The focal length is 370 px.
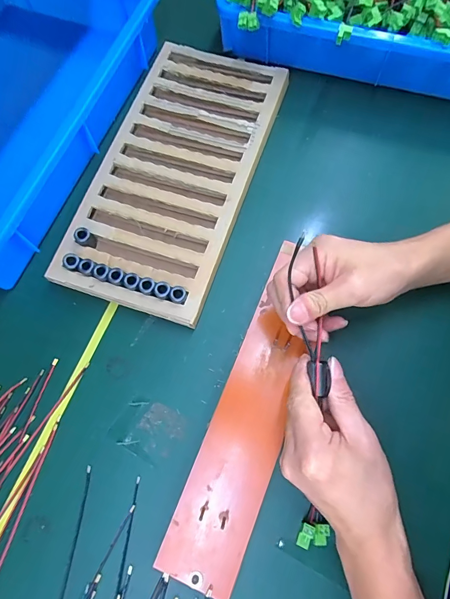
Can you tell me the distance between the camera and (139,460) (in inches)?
14.35

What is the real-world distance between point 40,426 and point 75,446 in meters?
0.042

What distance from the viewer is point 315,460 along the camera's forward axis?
0.872ft

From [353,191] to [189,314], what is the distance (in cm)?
25.3

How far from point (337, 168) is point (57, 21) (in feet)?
1.474

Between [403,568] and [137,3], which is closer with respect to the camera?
[403,568]

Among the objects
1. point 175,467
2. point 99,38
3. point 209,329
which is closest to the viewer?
point 175,467

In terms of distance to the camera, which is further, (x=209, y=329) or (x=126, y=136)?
(x=126, y=136)

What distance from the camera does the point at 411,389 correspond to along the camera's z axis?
0.400 metres

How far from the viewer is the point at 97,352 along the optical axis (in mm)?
399

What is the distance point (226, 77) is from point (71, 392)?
1.388 feet

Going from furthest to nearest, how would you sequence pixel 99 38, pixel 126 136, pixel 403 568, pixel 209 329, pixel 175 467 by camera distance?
pixel 99 38, pixel 126 136, pixel 209 329, pixel 175 467, pixel 403 568

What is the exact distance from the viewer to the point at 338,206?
1.463 feet

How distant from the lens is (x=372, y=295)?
304mm

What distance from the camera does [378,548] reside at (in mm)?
268

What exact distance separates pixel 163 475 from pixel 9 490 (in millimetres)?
149

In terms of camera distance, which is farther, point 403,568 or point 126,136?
point 126,136

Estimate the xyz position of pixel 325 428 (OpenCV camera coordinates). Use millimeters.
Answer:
(77, 100, 284)

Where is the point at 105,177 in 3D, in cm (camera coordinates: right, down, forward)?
(-14.0, -14.3, 43.2)

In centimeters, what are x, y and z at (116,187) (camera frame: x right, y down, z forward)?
(-12.6, -13.0, 42.9)

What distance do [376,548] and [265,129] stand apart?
1.419 feet

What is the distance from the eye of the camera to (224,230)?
1.349ft

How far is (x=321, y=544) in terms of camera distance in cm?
32.4
